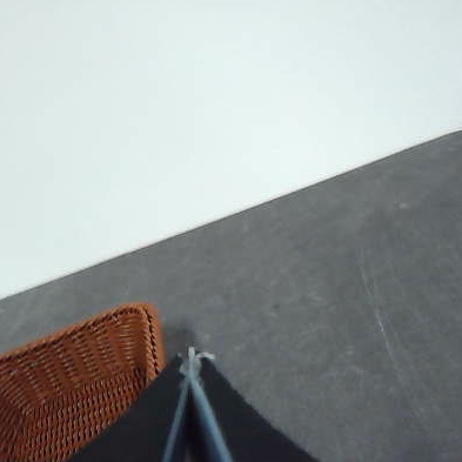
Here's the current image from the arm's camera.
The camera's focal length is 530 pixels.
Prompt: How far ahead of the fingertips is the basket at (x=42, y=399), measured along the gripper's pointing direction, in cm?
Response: 32.7 centimetres.

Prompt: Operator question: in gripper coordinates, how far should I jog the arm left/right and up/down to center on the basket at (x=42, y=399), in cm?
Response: Left by 15.0 centimetres and down by 24.2 centimetres.

